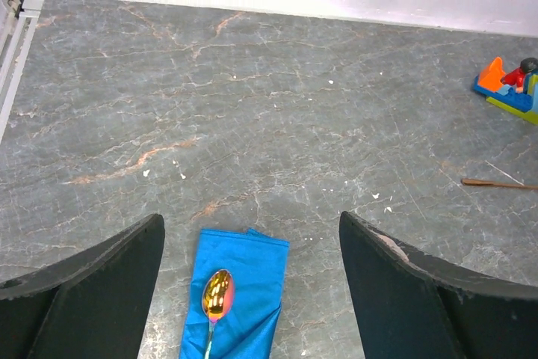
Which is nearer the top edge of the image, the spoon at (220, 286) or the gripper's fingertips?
The gripper's fingertips
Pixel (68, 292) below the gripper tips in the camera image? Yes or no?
Yes
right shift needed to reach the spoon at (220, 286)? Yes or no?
No
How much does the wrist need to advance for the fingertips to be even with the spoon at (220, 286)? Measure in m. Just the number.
0.054
